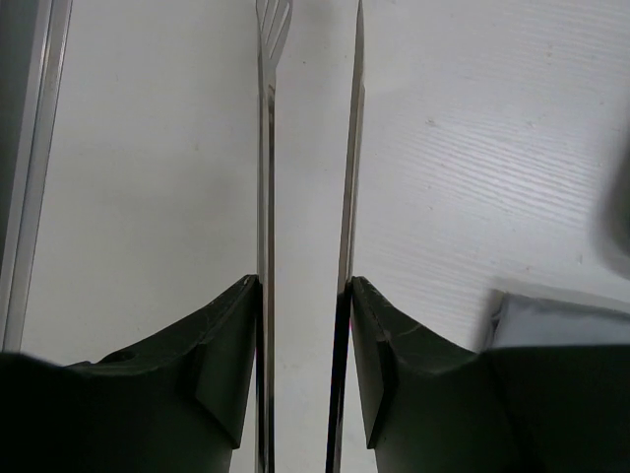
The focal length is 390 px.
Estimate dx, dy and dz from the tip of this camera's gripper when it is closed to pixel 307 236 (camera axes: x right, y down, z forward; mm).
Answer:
(-1, -20, 113)

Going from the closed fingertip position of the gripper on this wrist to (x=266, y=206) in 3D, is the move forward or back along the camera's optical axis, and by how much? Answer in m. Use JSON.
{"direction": "forward", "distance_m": 0.112}

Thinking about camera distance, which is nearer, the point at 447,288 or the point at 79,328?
the point at 447,288

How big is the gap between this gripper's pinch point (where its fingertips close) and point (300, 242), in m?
0.115

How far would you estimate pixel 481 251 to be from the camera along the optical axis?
0.832 ft

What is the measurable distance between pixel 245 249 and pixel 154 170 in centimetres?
8.3

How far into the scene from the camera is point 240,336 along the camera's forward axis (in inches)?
4.38

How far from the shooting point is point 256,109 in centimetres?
25.3

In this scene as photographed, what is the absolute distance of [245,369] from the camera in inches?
4.64

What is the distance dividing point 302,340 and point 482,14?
0.788 feet

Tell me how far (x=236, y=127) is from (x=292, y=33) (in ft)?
0.227

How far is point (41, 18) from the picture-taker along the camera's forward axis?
0.259 meters

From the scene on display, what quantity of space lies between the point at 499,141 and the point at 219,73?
18.7 cm

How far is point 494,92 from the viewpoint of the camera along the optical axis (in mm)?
239

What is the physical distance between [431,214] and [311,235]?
81mm

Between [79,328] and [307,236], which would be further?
[79,328]

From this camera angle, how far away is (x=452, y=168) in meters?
0.248

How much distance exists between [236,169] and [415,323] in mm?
195

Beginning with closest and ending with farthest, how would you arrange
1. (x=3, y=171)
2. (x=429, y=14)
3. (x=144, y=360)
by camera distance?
(x=144, y=360) < (x=429, y=14) < (x=3, y=171)

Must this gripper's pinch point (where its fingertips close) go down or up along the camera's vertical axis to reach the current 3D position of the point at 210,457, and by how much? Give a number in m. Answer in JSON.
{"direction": "down", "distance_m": 0.031}

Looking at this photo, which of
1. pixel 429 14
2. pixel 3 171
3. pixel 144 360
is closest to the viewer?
pixel 144 360

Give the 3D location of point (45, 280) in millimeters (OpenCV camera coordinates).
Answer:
(-202, 28, 284)

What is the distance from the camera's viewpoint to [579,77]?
0.767 feet

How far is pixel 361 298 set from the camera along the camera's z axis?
11.6 cm

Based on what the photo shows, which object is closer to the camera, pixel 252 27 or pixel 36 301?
pixel 252 27

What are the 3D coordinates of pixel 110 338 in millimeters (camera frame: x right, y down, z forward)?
(-155, 72, 286)

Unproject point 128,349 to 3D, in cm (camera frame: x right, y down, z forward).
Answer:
(-4.0, 2.3, 8.1)
